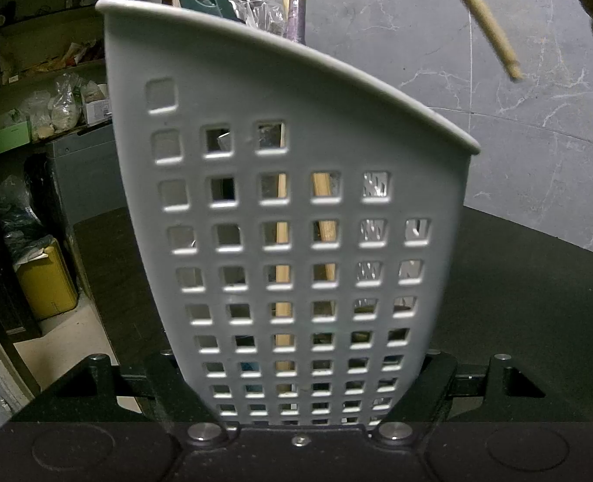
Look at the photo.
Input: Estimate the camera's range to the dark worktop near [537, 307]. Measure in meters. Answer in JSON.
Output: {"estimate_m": 0.222}
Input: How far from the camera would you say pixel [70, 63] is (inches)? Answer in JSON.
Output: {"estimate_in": 50.0}
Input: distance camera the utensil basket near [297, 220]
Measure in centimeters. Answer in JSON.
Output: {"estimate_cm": 6.5}
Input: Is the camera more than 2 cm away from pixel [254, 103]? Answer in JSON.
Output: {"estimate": true}
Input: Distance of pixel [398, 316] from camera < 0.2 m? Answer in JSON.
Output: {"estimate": true}
